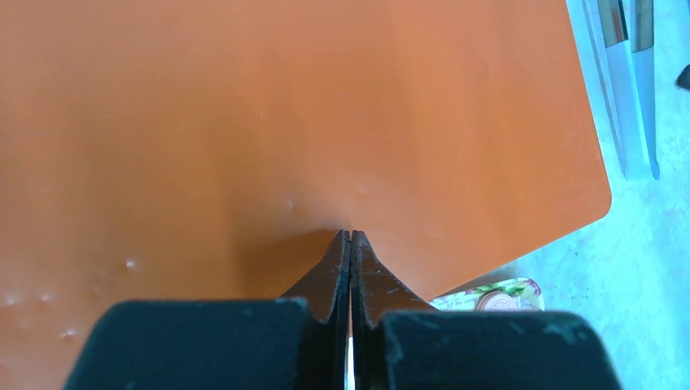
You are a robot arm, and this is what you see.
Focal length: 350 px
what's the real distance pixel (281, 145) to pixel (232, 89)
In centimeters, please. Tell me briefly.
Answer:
Straight-line distance, pixel (281, 145) to pixel (232, 89): 2.9 cm.
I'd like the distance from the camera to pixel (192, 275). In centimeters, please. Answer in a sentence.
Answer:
From the look of it, pixel (192, 275) is 12.8 cm from the camera.
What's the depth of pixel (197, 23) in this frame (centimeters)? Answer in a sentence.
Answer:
Pixel (197, 23) is at a depth of 13.5 cm.
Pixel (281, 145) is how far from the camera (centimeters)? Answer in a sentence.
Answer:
The estimated depth of pixel (281, 145) from the camera is 14.4 cm.
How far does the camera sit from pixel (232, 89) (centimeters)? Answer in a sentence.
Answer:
Looking through the camera, pixel (232, 89) is about 13.8 cm away.
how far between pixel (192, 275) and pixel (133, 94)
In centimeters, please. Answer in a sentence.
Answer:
The estimated distance from pixel (133, 94) to pixel (192, 275) is 6.9 cm.
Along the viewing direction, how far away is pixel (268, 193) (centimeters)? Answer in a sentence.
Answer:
From the viewpoint of this photo, pixel (268, 193) is 14.0 cm away.
